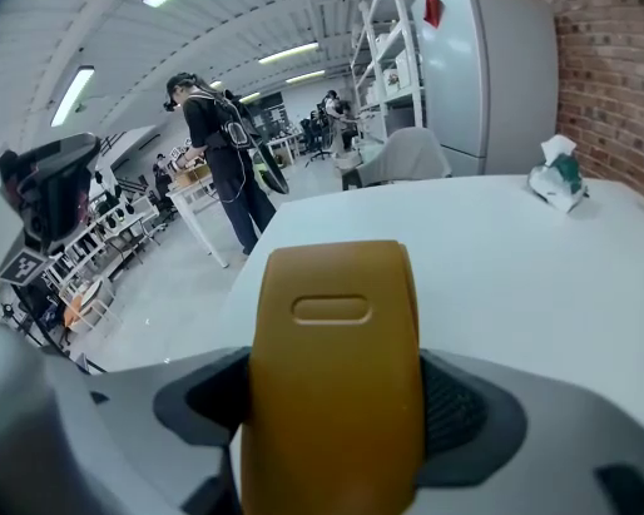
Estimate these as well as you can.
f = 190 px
**How far off is the person at <221, 145> from pixel <246, 145>? Tell me briefly.**
Roughly 0.160 m.

**Can you tell me whether pixel <338, 234> or pixel <501, 262> is closer to the camera? Answer in a sentence.**
The closer one is pixel <501, 262>.

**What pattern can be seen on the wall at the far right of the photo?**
The wall has a pattern of reddish-brown bricks with pale joints between them.

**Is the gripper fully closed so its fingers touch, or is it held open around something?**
The gripper is held partly open, with its fingers on either side of a yellow-brown object.

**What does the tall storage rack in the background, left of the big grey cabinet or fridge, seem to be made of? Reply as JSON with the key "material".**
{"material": "metal"}

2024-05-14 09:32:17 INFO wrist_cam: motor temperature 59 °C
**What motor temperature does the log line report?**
59 °C

**By what amount is the person at <221, 145> deeper than pixel <461, 298>? Answer in a sentence.**
It's 0.874 m farther away.

